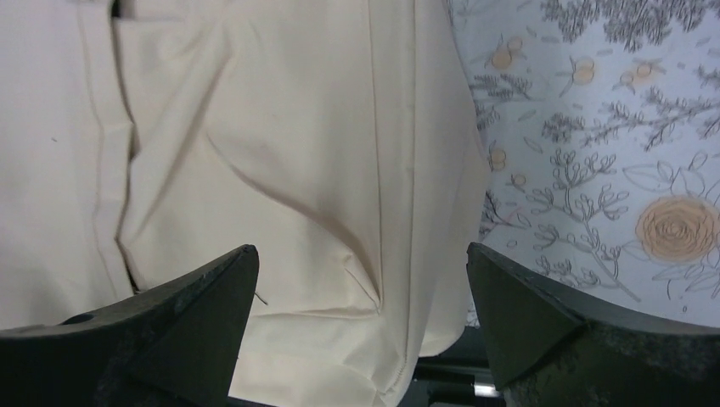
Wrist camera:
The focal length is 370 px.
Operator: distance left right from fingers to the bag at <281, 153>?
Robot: 1.8 inches left
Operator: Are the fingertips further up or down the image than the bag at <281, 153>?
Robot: down
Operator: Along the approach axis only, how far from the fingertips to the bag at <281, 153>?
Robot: 3.0 inches
